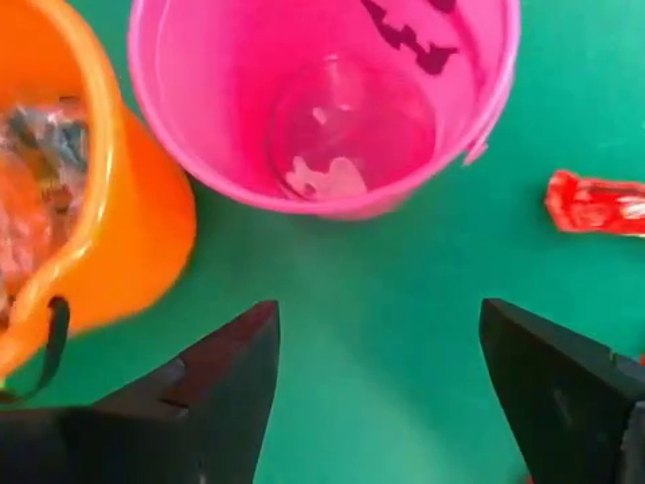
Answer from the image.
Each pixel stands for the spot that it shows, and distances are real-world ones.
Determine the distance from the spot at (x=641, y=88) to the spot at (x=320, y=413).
about 10.7 inches
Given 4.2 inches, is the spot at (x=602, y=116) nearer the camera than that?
nope
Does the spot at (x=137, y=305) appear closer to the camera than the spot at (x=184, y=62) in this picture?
nope
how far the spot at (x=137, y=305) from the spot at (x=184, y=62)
about 5.4 inches
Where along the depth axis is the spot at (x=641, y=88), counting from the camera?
about 9.8 inches
